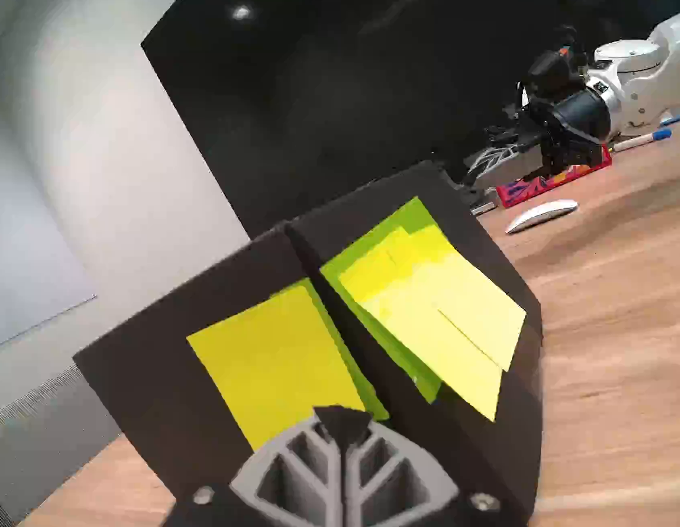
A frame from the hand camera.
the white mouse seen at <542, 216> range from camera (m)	0.58
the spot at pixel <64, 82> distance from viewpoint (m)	1.94
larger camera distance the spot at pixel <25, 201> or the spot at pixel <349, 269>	spot at pixel <25, 201>
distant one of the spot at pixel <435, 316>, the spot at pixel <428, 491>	spot at pixel <435, 316>
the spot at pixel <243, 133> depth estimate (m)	1.46
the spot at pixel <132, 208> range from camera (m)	2.02
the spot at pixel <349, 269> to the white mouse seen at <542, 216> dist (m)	0.53
